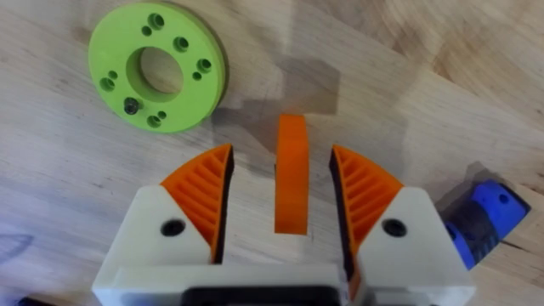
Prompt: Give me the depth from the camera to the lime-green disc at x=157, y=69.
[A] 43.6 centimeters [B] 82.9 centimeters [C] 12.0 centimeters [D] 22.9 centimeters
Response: [D]

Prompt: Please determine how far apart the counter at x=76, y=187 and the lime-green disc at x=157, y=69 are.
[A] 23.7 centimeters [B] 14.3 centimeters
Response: [B]

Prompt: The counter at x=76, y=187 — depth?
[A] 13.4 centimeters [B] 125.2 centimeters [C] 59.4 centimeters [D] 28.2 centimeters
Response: [D]

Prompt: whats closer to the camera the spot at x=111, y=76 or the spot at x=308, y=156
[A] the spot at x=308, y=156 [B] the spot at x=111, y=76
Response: [A]

